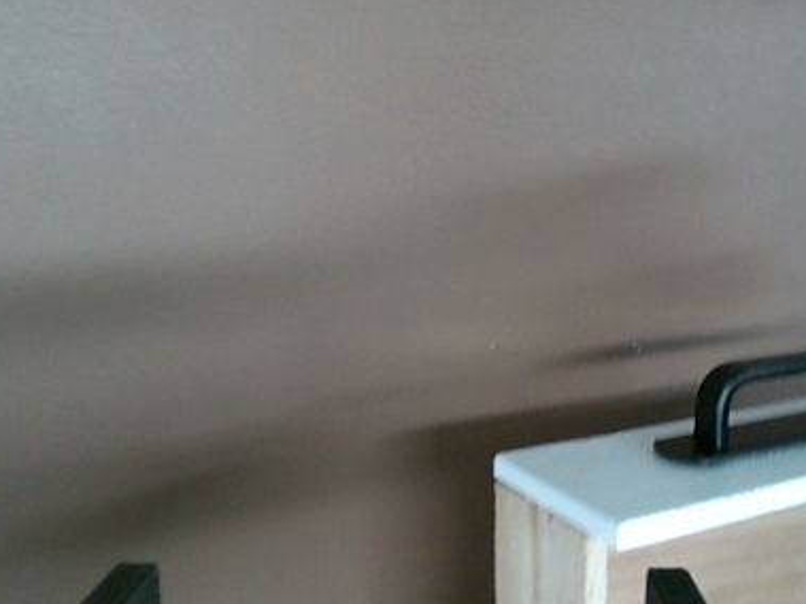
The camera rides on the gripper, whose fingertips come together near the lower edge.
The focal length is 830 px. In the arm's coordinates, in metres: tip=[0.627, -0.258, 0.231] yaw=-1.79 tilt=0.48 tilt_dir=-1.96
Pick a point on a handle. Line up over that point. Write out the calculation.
Handle: at (717, 390)
Where the gripper would land: (202, 347)
Error right in the image ≈ 0.184 m
Error up in the image ≈ -0.016 m
Image right, in the arm's axes = (cos(yaw), sin(yaw)) = (cos(-1.79), sin(-1.79)) = (-0.217, -0.976)
Image up, in the arm's axes = (-sin(yaw), cos(yaw)) = (0.976, -0.217)
Move = error right · image right + error up · image up = 0.184 · (-0.217, -0.976) + (-0.016) · (0.976, -0.217) = (-0.056, -0.176) m
New position = tip + move = (0.627, -0.258) + (-0.056, -0.176) = (0.571, -0.434) m
Length of the move = √((-0.056)² + (-0.176)²) = 0.185 m
Lined up before moving (within 0.02 m)? 0.185 ≥ 0.02, so no
